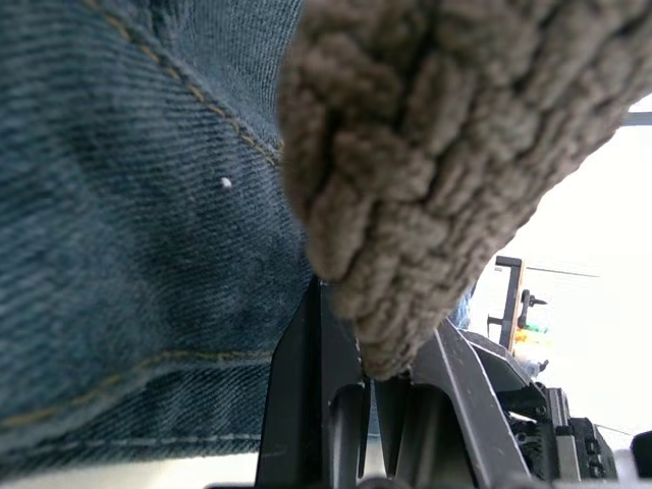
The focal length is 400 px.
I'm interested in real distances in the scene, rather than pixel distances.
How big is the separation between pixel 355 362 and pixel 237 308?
0.032 metres

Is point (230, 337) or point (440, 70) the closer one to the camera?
point (440, 70)

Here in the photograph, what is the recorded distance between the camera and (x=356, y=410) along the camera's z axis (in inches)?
2.48

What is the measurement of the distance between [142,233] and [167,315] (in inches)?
0.64

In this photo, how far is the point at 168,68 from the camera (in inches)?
2.54

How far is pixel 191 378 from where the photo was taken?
0.258 feet

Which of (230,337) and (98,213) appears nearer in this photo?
(98,213)

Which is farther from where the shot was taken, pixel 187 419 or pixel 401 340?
pixel 187 419

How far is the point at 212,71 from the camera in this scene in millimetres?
76

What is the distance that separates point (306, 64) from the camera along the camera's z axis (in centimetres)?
4.6

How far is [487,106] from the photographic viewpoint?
0.147 feet

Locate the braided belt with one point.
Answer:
[408, 204]

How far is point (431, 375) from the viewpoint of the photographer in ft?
0.201

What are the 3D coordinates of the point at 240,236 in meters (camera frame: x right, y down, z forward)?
(-0.017, -0.002, 0.082)

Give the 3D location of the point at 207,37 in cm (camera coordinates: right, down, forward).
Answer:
(-2.2, -3.9, 7.4)

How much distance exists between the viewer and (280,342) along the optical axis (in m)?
0.069

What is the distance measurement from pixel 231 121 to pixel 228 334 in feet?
0.144

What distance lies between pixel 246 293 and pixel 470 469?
53 millimetres
